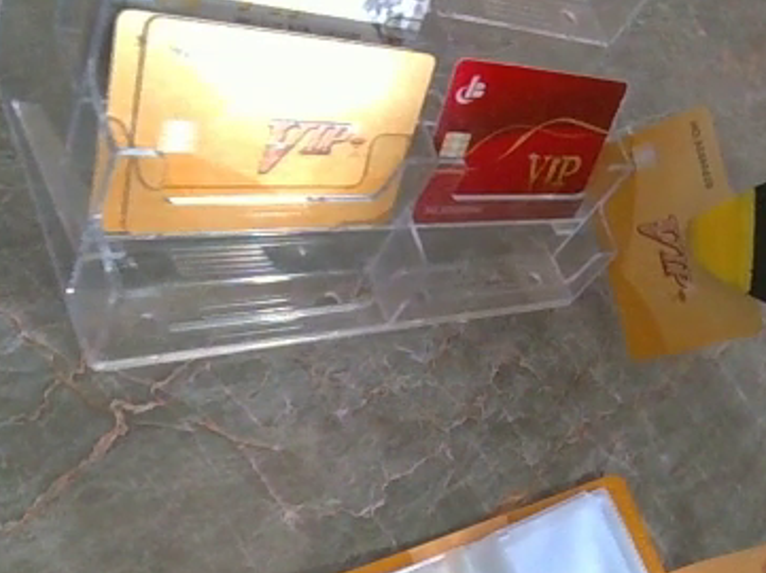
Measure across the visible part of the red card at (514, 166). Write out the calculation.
Physical size ≈ 5.3 cm
Opposite edges: (501, 219), (540, 71)
Apparent size = √((540 - 501)² + (219 - 71)²) = 153 px
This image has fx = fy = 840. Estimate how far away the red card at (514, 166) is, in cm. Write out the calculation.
Distance from the camera = focal length × physical size / apparent size = 840 × 5.3 / 153 = 29.1 cm
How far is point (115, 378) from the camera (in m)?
0.22
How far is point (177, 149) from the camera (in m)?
0.20
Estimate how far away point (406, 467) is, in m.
0.26
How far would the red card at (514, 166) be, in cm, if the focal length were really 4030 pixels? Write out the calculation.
Distance from the camera = focal length × physical size / apparent size = 4030 × 5.3 / 153 = 139.6 cm
